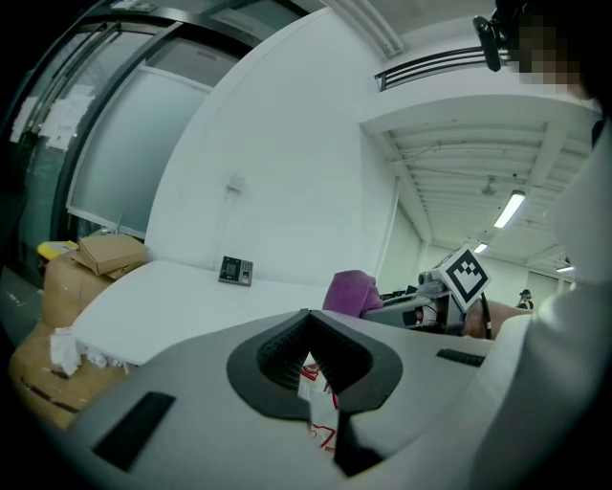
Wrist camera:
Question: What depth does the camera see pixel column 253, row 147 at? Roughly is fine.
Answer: Roughly 74 cm.

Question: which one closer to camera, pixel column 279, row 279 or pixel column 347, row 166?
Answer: Pixel column 279, row 279.

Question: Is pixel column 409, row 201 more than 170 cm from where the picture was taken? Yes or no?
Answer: Yes.

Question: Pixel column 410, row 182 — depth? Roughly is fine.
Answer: Roughly 214 cm.

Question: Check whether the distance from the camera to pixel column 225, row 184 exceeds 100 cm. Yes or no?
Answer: No.

